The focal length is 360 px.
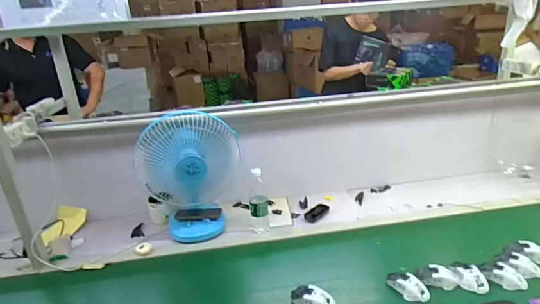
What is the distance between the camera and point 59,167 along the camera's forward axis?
125.0 centimetres

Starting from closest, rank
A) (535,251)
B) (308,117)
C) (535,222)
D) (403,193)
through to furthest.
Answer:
(535,251), (535,222), (403,193), (308,117)

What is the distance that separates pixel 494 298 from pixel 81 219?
1372 mm

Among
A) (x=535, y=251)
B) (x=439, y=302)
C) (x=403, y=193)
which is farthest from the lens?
(x=403, y=193)

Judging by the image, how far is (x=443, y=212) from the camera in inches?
51.25

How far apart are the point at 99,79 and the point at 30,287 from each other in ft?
5.681

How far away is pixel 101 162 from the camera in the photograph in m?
1.483

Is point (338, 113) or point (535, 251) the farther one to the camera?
point (338, 113)

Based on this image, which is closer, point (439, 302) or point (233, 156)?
point (439, 302)

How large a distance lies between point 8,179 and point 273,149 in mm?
987

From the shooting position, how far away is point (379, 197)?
144.7 centimetres

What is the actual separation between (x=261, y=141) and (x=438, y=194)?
763mm

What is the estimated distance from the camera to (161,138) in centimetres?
111.1

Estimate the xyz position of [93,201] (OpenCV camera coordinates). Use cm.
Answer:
(-72.9, 20.3, 148.1)

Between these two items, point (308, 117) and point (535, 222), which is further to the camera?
point (308, 117)

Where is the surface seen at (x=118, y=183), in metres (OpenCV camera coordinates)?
(-0.677, 0.142, 1.610)

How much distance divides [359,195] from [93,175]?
3.552ft

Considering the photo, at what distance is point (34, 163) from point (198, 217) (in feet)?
1.775

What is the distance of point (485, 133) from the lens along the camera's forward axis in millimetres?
1584

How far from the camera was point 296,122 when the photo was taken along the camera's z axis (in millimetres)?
1622

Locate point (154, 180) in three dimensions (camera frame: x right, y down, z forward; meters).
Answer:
(-0.390, 0.097, 1.217)

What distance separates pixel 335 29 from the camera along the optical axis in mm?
2143

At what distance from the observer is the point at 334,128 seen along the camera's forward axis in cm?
166.2
